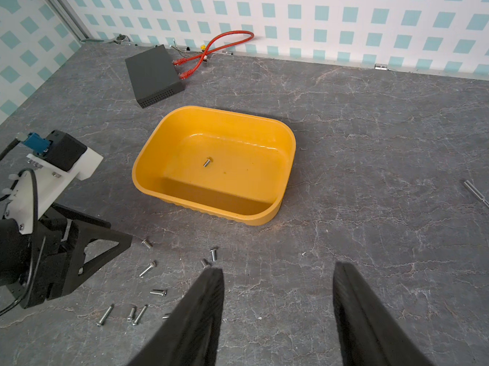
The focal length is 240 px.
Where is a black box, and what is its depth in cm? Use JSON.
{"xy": [154, 78], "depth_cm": 56.2}
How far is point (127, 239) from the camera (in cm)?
31.9
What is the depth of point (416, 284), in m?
0.324
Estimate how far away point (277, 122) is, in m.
0.412
